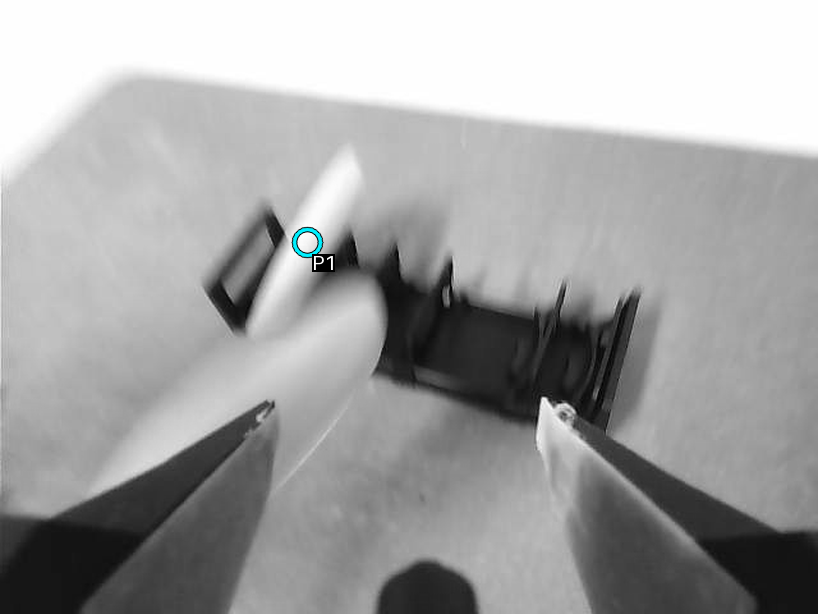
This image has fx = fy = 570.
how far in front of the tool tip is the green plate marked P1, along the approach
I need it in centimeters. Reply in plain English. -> The green plate marked P1 is 36.4 cm ahead.
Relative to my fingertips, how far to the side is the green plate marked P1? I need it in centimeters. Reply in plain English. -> 9.5 cm left.
